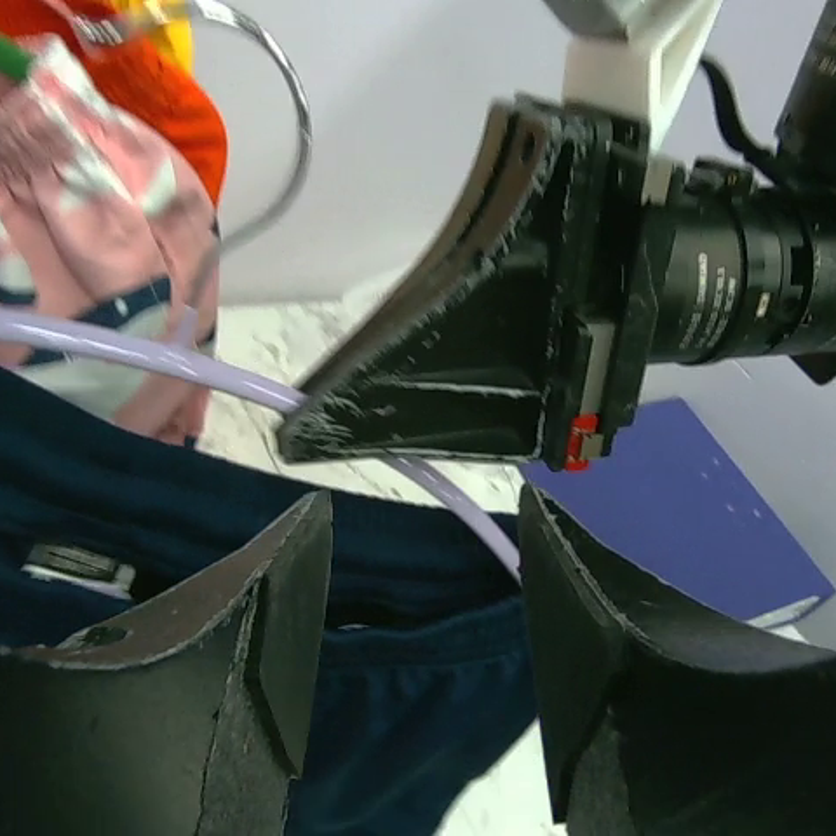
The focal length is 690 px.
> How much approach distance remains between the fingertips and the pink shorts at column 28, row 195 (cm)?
approx. 15.3 centimeters
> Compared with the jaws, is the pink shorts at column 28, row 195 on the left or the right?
left
